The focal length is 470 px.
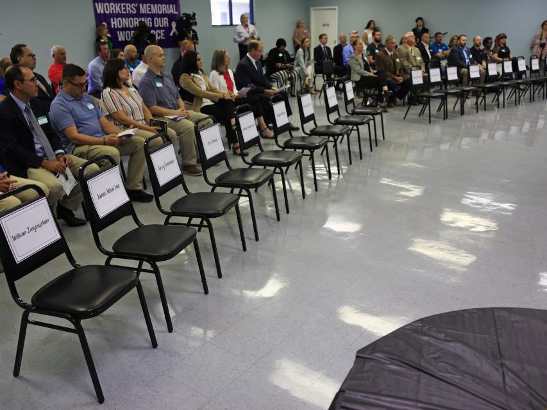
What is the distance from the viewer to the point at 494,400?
4.04ft

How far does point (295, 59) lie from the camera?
1029 centimetres

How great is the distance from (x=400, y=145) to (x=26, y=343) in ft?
17.2

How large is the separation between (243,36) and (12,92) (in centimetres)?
842

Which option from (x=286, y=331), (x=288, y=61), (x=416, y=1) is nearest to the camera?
(x=286, y=331)

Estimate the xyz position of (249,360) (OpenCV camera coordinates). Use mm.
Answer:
(-117, 766, 2306)

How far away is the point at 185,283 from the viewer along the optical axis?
3057mm

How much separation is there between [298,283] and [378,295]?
505mm

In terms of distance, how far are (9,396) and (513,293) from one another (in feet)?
9.12

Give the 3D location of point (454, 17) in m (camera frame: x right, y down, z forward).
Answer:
(4.91, -5.08, 12.74)

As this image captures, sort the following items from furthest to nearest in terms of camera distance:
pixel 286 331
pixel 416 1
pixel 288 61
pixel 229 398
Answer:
1. pixel 416 1
2. pixel 288 61
3. pixel 286 331
4. pixel 229 398

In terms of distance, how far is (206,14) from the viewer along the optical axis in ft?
34.8

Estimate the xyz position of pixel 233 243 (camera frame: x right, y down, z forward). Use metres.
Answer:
(-0.31, 0.30, 3.61)

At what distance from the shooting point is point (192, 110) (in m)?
5.89

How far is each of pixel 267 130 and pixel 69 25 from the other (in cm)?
402

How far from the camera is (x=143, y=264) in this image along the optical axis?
338cm

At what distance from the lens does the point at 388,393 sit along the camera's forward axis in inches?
50.3

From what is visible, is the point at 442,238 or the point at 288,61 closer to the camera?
the point at 442,238

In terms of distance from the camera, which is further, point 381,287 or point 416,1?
point 416,1

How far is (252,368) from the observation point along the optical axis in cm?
226

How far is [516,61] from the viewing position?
10.5 metres

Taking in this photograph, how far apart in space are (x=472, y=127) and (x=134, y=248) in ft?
21.6

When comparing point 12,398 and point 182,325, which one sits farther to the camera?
point 182,325
